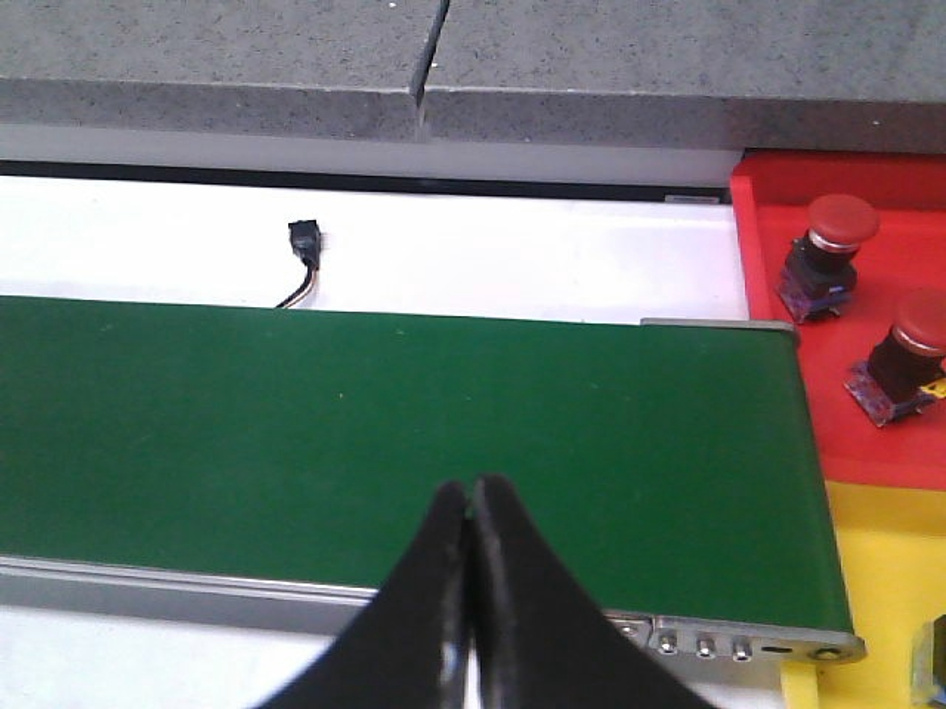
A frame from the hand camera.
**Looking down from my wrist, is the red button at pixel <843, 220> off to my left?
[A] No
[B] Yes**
[A] No

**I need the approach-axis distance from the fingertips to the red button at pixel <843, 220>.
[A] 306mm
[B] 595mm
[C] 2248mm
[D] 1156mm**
[A] 306mm

